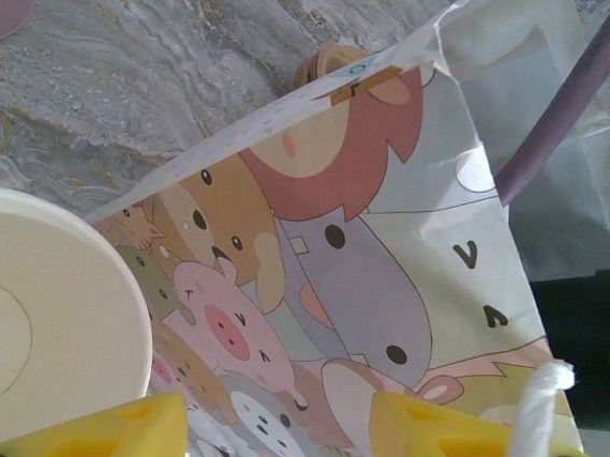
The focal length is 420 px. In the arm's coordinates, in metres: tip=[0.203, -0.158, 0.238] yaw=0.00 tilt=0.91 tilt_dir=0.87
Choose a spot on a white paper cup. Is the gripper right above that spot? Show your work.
White paper cup: pixel (20, 321)
Going straight down, the gripper lands at: (48, 367)
Error right in the image ≈ -0.030 m
Error up in the image ≈ 0.026 m
Image right, in the arm's axes = (cos(yaw), sin(yaw)) = (cos(0.00), sin(0.00)) = (1.000, 0.000)
Image up, in the arm's axes = (-sin(yaw), cos(yaw)) = (0.000, 1.000)
Move = error right × image right + error up × image up = -0.030 × (1.000, 0.000) + 0.026 × (0.000, 1.000) = (-0.030, 0.026) m
New position = tip + move = (0.203, -0.158) + (-0.030, 0.026) = (0.173, -0.132) m
Distance to move = √((-0.030)² + 0.026²) = 0.040 m
Lined up (within 0.02 m)? 0.040 ≥ 0.02, so no
